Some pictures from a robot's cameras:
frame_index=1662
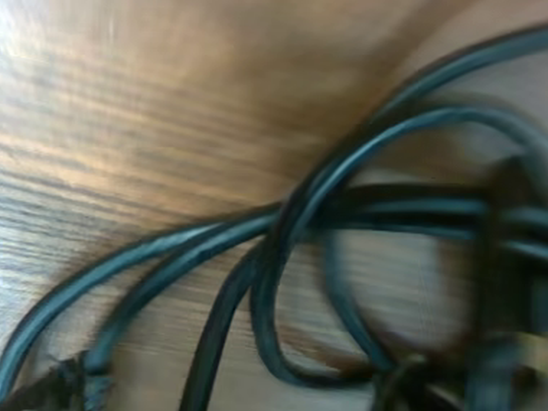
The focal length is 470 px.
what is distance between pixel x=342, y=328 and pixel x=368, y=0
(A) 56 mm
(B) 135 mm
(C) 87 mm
C
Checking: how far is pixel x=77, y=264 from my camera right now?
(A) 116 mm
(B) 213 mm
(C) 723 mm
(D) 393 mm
A
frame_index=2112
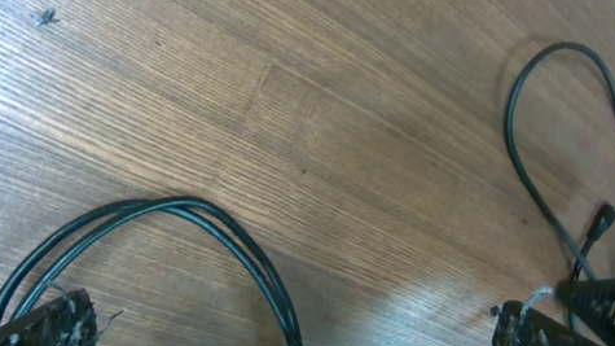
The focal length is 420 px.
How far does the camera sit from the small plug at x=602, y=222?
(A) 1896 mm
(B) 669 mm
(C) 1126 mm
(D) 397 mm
D
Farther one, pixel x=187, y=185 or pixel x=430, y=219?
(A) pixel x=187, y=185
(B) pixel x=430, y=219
B
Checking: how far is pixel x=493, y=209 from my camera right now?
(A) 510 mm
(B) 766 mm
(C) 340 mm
C
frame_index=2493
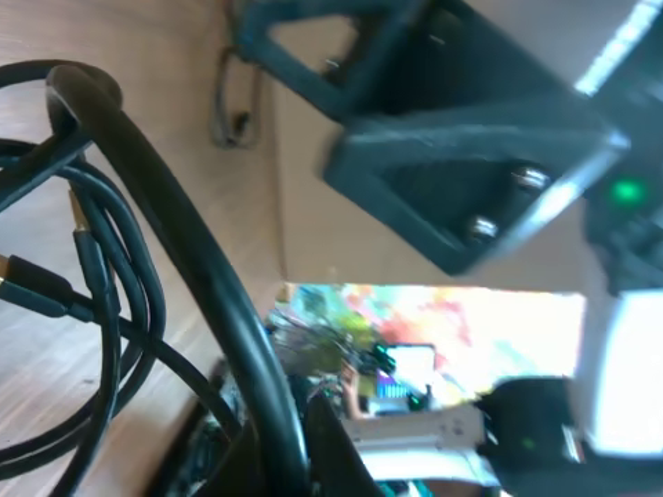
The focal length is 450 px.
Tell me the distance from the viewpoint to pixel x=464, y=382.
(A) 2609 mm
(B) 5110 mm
A
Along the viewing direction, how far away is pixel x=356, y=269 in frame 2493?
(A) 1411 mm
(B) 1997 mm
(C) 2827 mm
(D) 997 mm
D
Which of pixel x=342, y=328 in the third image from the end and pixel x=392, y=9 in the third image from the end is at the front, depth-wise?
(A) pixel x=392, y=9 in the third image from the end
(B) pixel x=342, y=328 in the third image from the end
A
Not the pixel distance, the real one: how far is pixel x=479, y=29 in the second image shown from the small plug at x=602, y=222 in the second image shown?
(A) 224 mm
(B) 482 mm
A
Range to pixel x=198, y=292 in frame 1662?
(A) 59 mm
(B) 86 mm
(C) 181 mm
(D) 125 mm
D
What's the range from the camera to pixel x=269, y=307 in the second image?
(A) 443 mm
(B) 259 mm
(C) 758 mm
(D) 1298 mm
B
